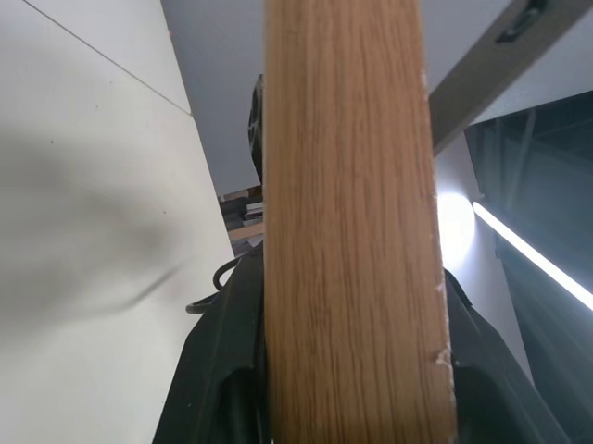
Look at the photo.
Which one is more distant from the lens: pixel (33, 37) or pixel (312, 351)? pixel (33, 37)
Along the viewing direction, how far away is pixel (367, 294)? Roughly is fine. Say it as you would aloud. two inches
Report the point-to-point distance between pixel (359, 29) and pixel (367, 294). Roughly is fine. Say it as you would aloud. two inches
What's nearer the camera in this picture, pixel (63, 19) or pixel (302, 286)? pixel (302, 286)
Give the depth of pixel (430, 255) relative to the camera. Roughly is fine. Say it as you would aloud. two inches
